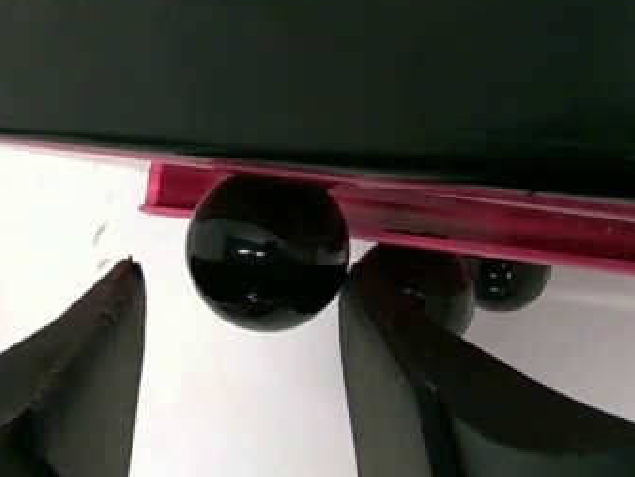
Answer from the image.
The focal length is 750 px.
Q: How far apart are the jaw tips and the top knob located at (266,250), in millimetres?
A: 23
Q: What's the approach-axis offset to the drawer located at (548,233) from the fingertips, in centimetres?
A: 1
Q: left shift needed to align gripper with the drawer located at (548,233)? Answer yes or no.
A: No.
